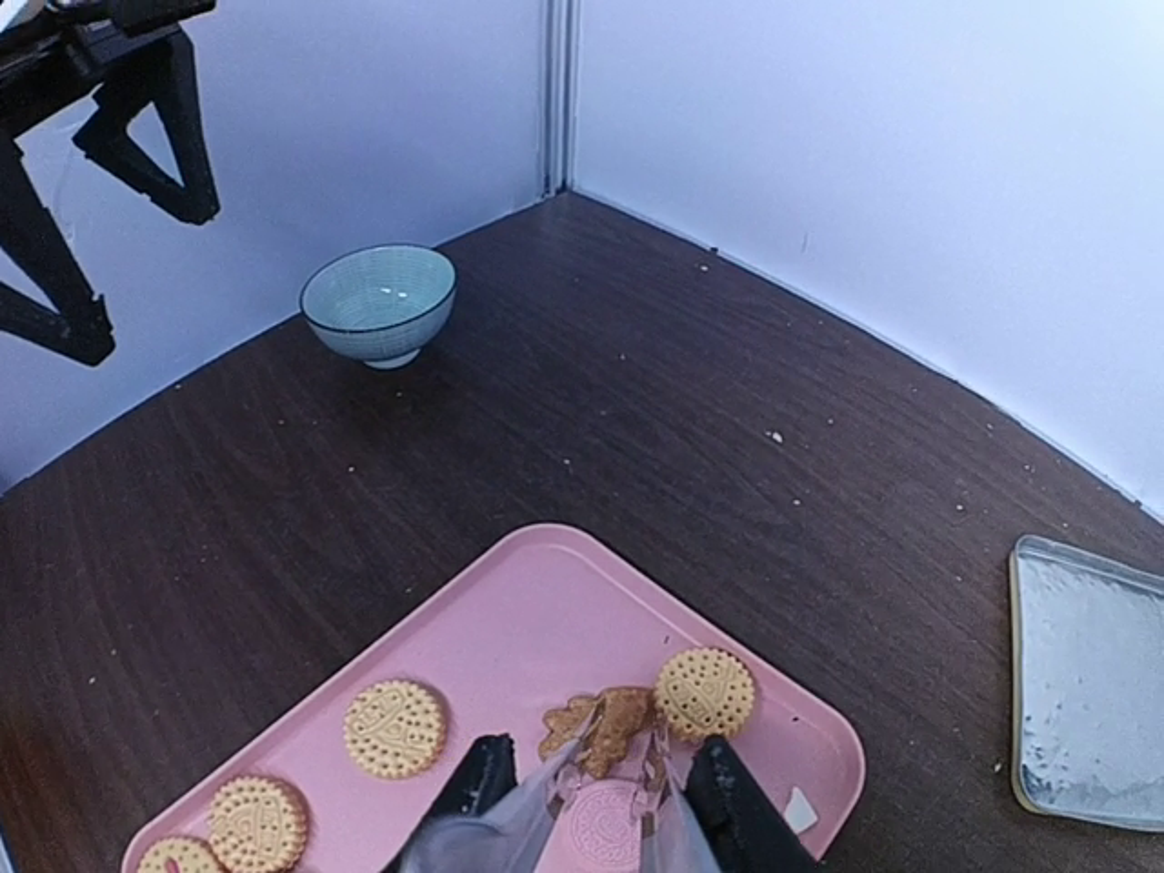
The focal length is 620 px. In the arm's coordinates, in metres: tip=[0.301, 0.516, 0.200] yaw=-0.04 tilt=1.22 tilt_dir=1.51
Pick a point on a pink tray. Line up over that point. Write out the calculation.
Pink tray: pixel (548, 619)
Where the gripper would land: (583, 869)
Offset right in the image ≈ -0.017 m
Offset up in the image ≈ 0.123 m
Image right, in the arm's axes = (cos(yaw), sin(yaw)) = (cos(-0.04), sin(-0.04)) = (0.999, -0.040)
Image up, in the arm's axes = (-sin(yaw), cos(yaw)) = (0.040, 0.999)
Move = offset right × image right + offset up × image up = -0.017 × (0.999, -0.040) + 0.123 × (0.040, 0.999) = (-0.012, 0.124) m
Target = tip + move = (0.301, 0.516) + (-0.012, 0.124) = (0.289, 0.640) m
Length of the move = √((-0.012)² + 0.124²) = 0.125 m
Lined up already (within 0.02 m)? 0.125 ≥ 0.02, so no
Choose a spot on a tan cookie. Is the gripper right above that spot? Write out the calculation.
Tan cookie: pixel (393, 722)
Where the gripper would land: (583, 869)
Offset right in the image ≈ -0.085 m
Offset up in the image ≈ 0.061 m
Image right, in the arm's axes = (cos(yaw), sin(yaw)) = (cos(-0.04), sin(-0.04)) = (0.999, -0.040)
Image up, in the arm's axes = (-sin(yaw), cos(yaw)) = (0.040, 0.999)
Move = offset right × image right + offset up × image up = -0.085 × (0.999, -0.040) + 0.061 × (0.040, 0.999) = (-0.082, 0.064) m
Target = tip + move = (0.301, 0.516) + (-0.082, 0.064) = (0.219, 0.580) m
Length of the move = √((-0.082)² + 0.064²) = 0.104 m
Lined up (within 0.02 m)? 0.104 ≥ 0.02, so no
